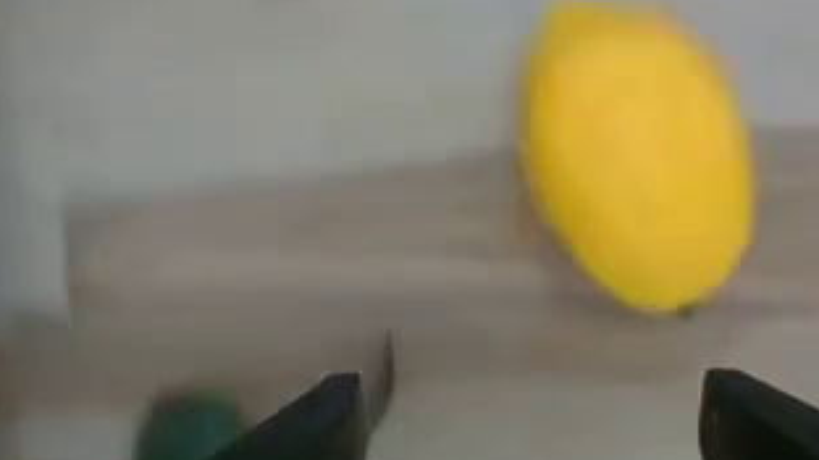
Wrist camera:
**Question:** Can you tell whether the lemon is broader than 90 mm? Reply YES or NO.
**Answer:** NO

